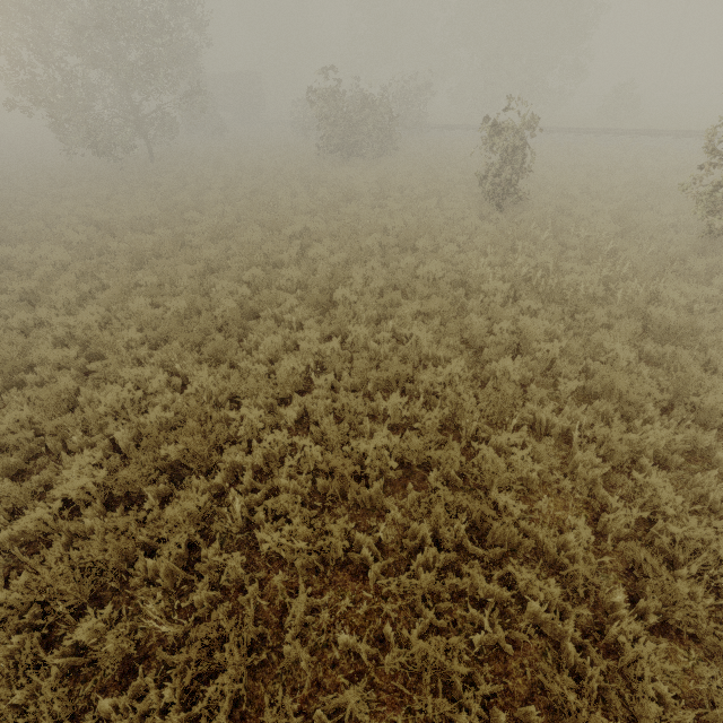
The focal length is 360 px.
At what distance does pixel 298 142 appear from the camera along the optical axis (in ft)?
95.8

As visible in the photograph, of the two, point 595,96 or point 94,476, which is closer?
point 94,476

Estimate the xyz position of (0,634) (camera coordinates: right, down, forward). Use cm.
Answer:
(-357, 270, 357)

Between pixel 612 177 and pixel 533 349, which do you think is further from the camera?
pixel 612 177

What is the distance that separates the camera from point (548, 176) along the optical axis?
15984 millimetres

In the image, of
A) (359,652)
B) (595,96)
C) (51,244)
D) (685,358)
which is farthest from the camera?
(595,96)

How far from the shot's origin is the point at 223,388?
6367 millimetres

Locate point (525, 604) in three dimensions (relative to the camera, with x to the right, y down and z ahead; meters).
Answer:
(1.73, 2.56, 3.81)

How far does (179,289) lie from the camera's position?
9.57 metres

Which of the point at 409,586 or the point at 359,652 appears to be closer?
the point at 359,652

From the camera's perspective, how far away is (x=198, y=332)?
752cm

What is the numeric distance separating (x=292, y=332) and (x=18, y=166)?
107ft

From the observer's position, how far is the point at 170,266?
11.0 meters

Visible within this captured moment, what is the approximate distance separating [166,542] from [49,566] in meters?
1.45

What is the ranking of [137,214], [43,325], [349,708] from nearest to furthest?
[349,708]
[43,325]
[137,214]

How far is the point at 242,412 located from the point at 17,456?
345 cm

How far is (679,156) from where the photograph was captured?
1838cm

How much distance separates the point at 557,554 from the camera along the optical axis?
13.7 feet

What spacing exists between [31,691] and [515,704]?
173 inches

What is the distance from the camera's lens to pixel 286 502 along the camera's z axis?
4.72m

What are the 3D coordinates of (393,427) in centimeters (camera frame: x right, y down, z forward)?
(52, 106, 582)

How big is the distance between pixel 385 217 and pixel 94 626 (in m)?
12.9
